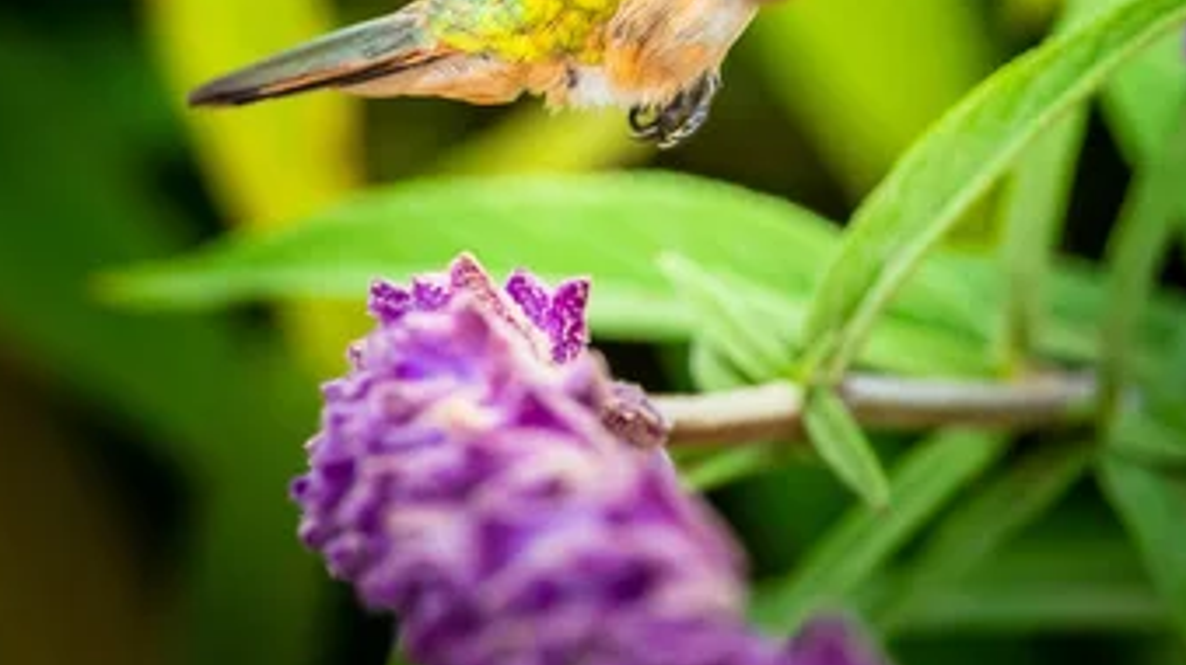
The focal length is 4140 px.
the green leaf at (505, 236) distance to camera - 0.361 metres
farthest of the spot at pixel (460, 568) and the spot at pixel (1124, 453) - the spot at pixel (1124, 453)
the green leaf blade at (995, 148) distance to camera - 0.311 metres
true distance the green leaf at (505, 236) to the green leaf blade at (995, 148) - 0.064 metres
